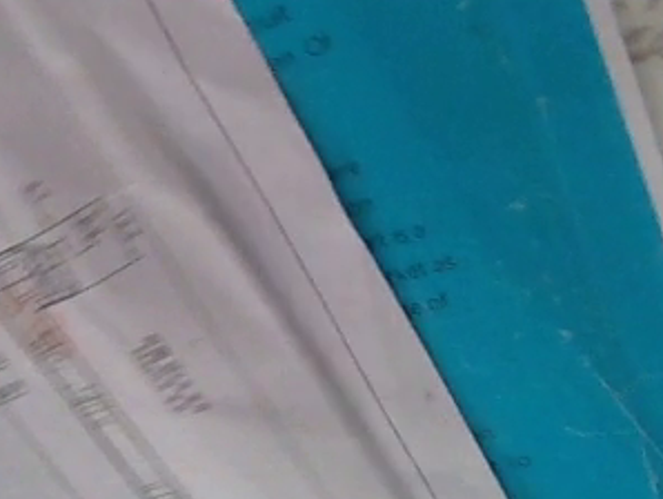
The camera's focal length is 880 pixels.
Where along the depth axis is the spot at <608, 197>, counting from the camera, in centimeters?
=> approx. 13.1 cm
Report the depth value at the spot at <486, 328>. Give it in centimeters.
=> approx. 14.4 cm
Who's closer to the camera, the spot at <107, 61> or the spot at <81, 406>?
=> the spot at <107, 61>
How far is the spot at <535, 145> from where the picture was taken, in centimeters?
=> approx. 13.0 cm
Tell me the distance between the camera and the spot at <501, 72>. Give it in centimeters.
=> approx. 12.6 cm
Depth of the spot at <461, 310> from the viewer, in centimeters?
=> approx. 14.4 cm
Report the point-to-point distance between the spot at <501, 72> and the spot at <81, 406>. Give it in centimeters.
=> approx. 10.2 cm
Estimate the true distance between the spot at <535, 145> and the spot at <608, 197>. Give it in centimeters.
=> approx. 1.3 cm
